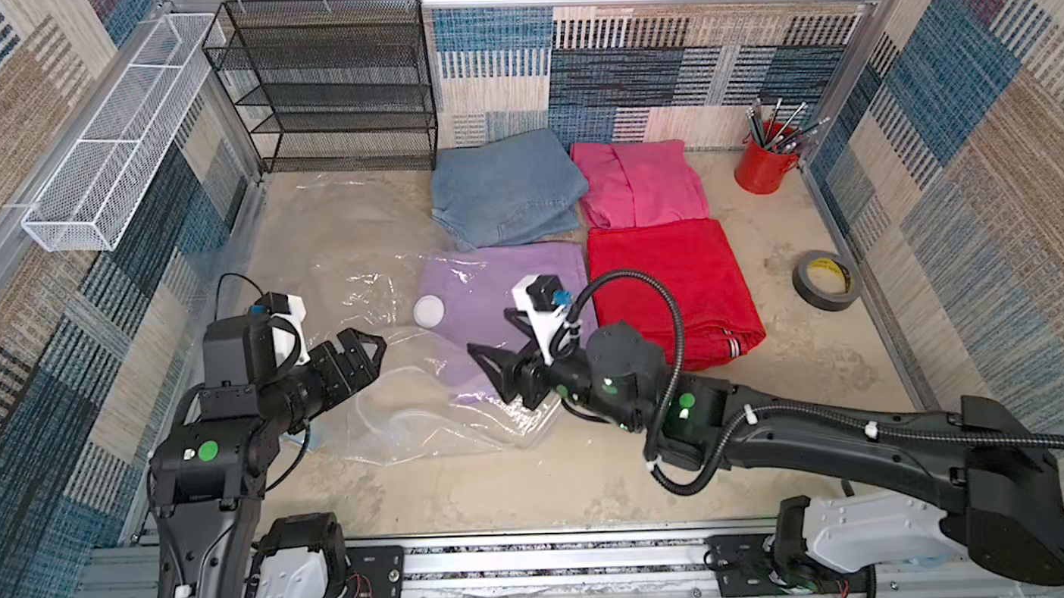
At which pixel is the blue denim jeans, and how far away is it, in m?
(524, 187), 1.116 m
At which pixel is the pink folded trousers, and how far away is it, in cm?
(627, 185), 109.7 cm
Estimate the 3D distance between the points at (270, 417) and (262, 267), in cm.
60.3
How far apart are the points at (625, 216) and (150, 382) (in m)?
0.837
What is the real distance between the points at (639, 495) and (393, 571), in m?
0.349
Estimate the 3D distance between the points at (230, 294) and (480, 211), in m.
0.476
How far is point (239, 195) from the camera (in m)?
1.226
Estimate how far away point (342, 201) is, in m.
1.187
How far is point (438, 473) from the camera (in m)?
0.833
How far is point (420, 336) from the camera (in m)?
0.864
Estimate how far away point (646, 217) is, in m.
1.062
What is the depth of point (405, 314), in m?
0.973
